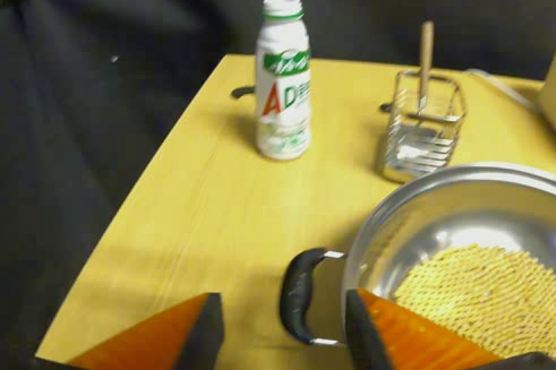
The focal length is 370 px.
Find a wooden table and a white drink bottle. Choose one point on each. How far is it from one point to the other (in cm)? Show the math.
Wooden table: pixel (190, 226), depth: about 31.4 cm
White drink bottle: pixel (282, 79), depth: about 34.1 cm
Offset across the image: about 17.4 cm
Depth offset = 34.1 - 31.4 = 2.7 cm
Straight-line distance = sqrt(offset across the image^2 + depth offset^2) = sqrt(17.4^2 + 2.7^2) = 17.6 cm
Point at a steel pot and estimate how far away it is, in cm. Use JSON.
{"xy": [519, 215], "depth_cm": 27.7}
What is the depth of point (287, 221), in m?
0.329
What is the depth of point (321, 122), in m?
0.474
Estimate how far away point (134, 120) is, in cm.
72.9
